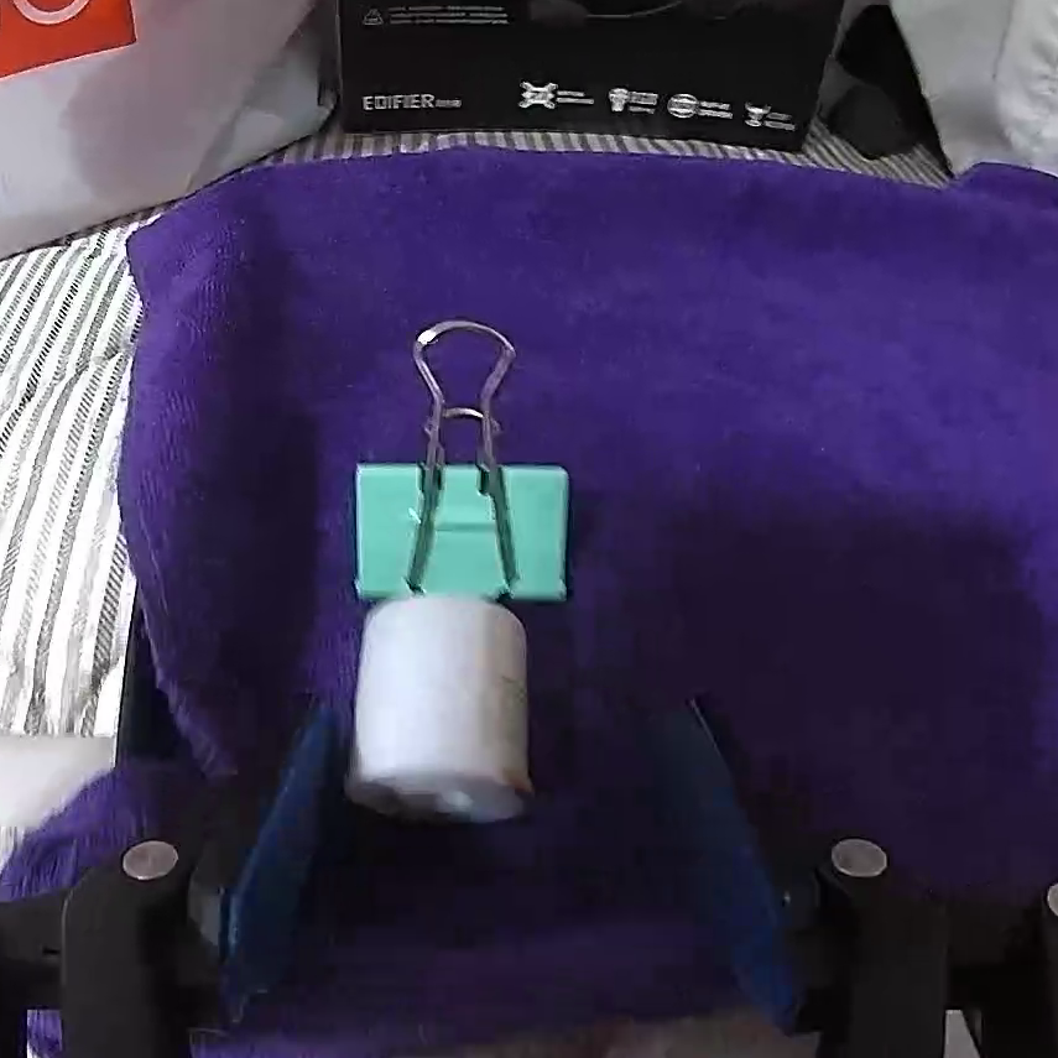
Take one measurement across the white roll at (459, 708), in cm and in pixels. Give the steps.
Physical size ≈ 2.7 cm
Edges: (355, 702), (524, 712)
Size in the image = sqrt((524 - 355)^2 + (712 - 702)^2) = 169 px
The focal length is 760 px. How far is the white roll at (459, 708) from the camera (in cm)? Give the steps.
Depth = focal length * physical size / size in the image = 760 * 2.7 / 169 = 12.1 cm
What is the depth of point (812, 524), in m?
0.170
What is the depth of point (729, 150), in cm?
30.2
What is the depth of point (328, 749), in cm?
11.0
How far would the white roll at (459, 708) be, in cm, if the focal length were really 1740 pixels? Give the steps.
Depth = focal length * physical size / size in the image = 1740 * 2.7 / 169 = 27.8 cm
